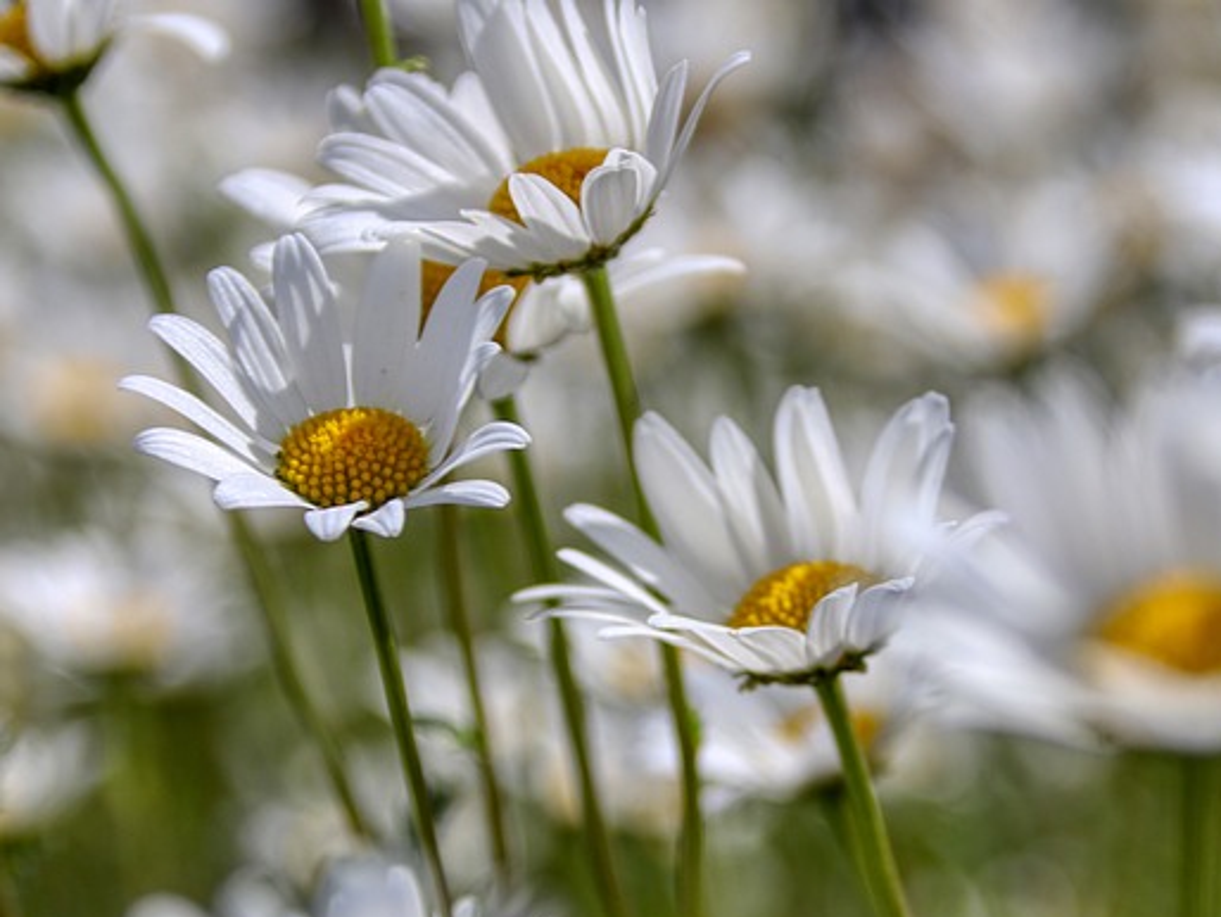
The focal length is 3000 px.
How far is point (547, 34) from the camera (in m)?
0.265
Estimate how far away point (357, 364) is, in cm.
26.2
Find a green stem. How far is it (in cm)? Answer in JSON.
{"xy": [238, 523], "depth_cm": 31.3}
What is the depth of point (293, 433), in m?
0.260
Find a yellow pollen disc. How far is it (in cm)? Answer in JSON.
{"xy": [1203, 625], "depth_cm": 27.8}
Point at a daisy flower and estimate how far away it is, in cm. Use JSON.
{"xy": [1174, 571], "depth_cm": 28.6}
